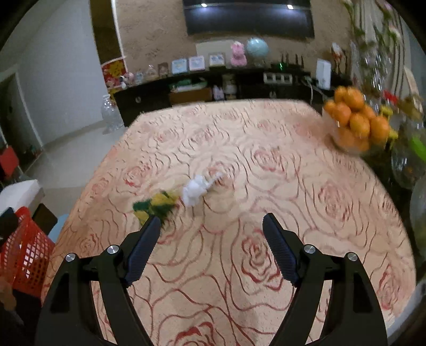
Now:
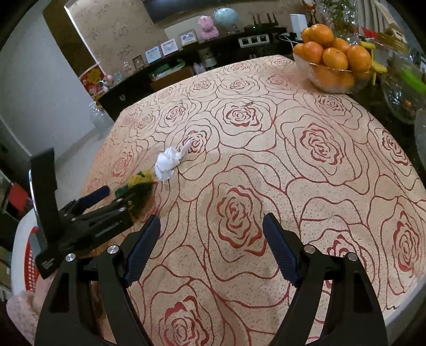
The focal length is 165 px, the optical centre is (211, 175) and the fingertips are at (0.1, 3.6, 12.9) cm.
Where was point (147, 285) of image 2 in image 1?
[159, 307]
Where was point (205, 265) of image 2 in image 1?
[225, 295]
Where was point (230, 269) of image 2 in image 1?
[249, 301]
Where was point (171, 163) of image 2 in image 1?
[201, 191]
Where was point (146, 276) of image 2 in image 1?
[158, 298]
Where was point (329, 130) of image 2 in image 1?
[342, 190]
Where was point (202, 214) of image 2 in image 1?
[227, 248]
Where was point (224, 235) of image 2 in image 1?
[246, 271]
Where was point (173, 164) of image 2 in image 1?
[202, 193]
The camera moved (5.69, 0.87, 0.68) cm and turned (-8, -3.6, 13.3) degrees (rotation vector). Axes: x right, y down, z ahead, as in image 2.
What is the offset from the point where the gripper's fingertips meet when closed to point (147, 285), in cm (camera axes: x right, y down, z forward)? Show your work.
Match in image 1: (159, 307)
Lens distortion: too large to triangulate
Depth by eye ≈ 14.7 cm
Right of the camera ≈ -7.3 cm
Down from the camera ≈ 12.6 cm
From the fingertips = (right, down, depth) - fingertips = (-7.3, 12.6, 14.7) - (0.1, 3.6, 12.9) = (-7.4, 9.0, 1.8) cm
Between the fingers? no
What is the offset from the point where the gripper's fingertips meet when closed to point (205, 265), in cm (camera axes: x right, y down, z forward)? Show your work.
Match in image 1: (225, 295)
Lens distortion: too large to triangulate
Depth by eye ≈ 14.6 cm
Right of the camera ≈ -0.6 cm
Down from the camera ≈ 9.0 cm
From the fingertips = (right, down, depth) - fingertips = (-0.6, 9.0, 14.6) - (0.1, 3.6, 12.9) = (-0.7, 5.4, 1.7) cm
Between the fingers? no
